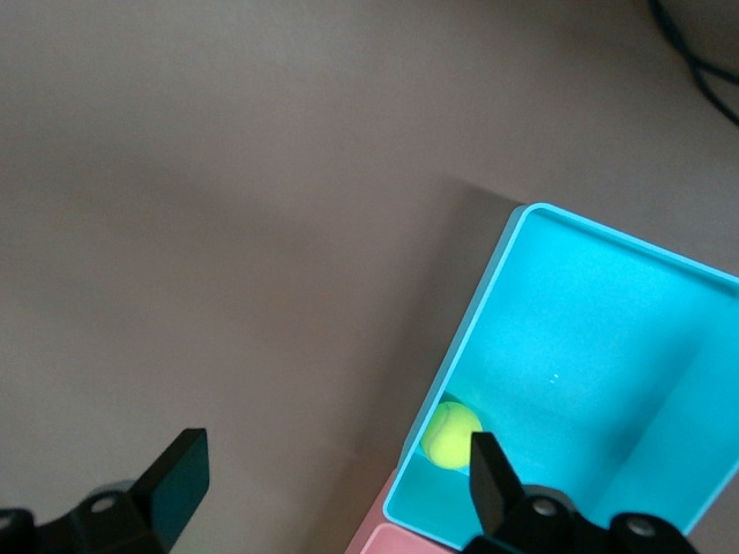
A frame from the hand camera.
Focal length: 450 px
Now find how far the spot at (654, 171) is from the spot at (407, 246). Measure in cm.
~24.2 centimetres.

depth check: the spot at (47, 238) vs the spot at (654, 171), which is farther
The spot at (47, 238).

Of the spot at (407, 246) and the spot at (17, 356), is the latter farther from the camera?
Yes.

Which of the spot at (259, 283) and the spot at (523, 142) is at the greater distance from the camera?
The spot at (259, 283).

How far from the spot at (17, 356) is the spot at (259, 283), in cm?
~33.7 centimetres.

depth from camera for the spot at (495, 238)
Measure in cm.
~45.0 centimetres.

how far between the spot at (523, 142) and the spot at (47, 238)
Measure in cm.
~52.8 centimetres.

